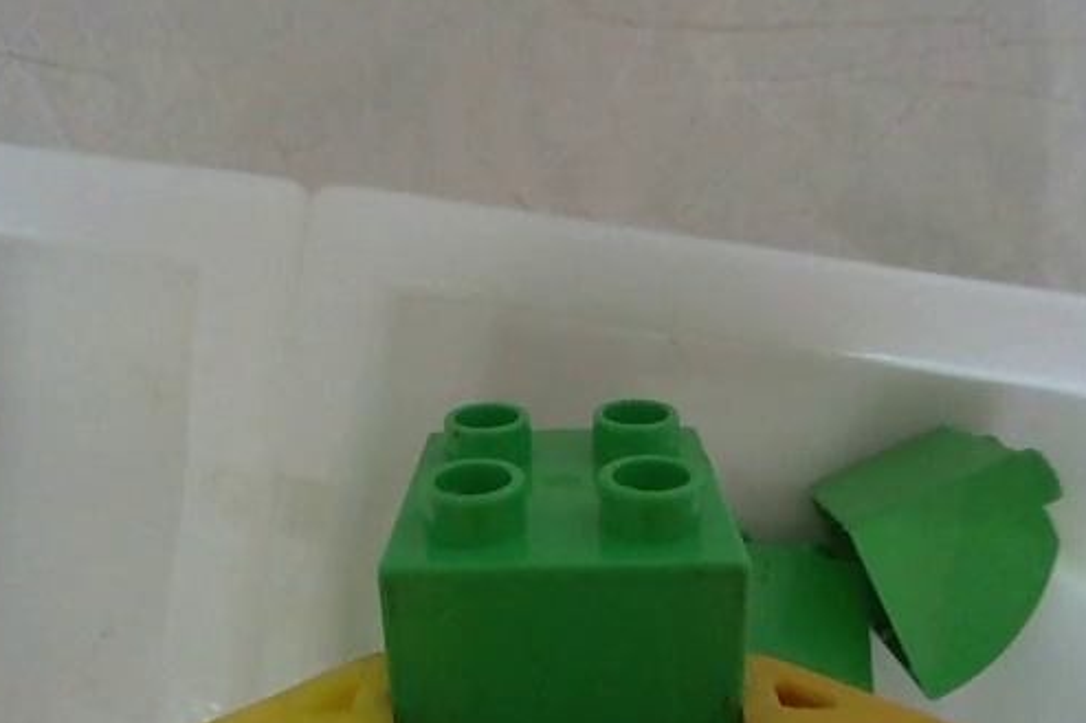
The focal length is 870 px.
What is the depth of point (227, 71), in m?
0.170
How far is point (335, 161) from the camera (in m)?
0.170
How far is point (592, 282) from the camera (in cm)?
9.1
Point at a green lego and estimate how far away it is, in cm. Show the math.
Pixel: (563, 568)
Endpoints: (388, 654), (744, 650)
Apparent span = sqrt((744 - 388)**2 + (654 - 650)**2) = 356 px
Actual span ~ 3.0 cm
Distance from the camera = focal length * actual span / apparent span = 870 * 3.0 / 356 = 7.3 cm
